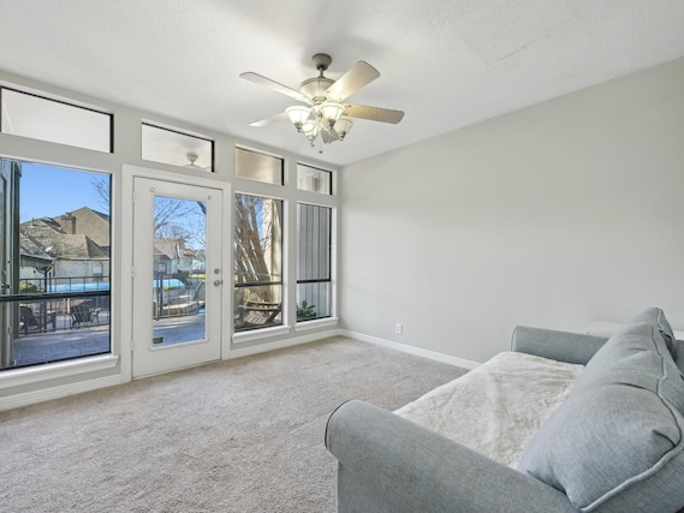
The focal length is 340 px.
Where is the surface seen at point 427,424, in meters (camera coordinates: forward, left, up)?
(1.38, -0.34, -0.68)

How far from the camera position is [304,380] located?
10.9 feet

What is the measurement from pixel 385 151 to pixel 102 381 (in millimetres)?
4070

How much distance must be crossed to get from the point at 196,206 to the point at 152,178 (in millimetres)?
517

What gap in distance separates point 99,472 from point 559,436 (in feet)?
7.53

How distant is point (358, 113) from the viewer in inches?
99.2

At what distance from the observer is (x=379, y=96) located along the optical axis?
3.02m

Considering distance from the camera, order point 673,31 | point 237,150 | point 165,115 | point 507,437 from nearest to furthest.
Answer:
point 507,437 → point 673,31 → point 165,115 → point 237,150

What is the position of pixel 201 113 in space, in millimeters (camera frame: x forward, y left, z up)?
(3335, 1414, 1433)

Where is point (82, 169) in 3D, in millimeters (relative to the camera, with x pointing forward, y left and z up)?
(3007, 2373, 790)

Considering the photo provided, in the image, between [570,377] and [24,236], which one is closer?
[570,377]

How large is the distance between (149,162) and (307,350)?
9.20ft

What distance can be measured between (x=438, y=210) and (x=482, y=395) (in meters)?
2.68

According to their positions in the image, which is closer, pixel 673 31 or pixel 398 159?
pixel 673 31

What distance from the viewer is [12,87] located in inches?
106

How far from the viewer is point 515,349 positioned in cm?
241

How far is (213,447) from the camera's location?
2.13 metres

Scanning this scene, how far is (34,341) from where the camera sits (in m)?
2.83

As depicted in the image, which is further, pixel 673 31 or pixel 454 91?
pixel 454 91

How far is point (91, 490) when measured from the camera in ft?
5.64

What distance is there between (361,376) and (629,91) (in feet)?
11.1

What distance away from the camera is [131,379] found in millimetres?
3236

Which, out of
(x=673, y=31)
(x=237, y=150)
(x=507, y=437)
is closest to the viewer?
(x=507, y=437)
